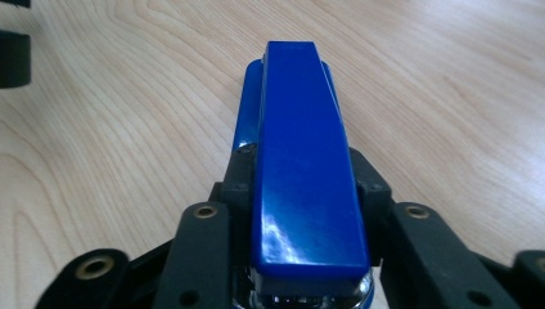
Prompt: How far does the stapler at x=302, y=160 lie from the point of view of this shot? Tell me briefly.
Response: The camera sees the stapler at x=302, y=160 at a depth of 67 millimetres.

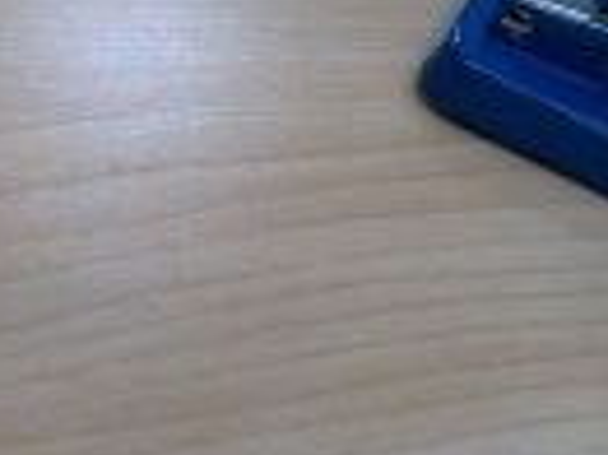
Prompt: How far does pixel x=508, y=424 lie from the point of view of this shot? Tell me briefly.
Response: The camera sees pixel x=508, y=424 at a depth of 149 millimetres.

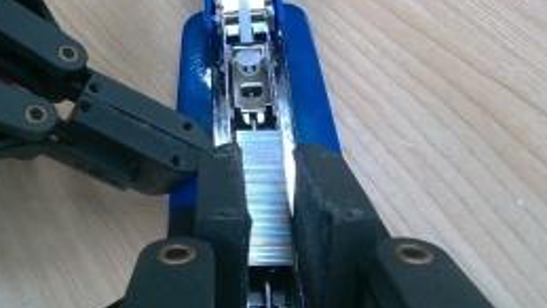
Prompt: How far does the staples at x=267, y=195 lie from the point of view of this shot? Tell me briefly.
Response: The camera sees the staples at x=267, y=195 at a depth of 98 millimetres.

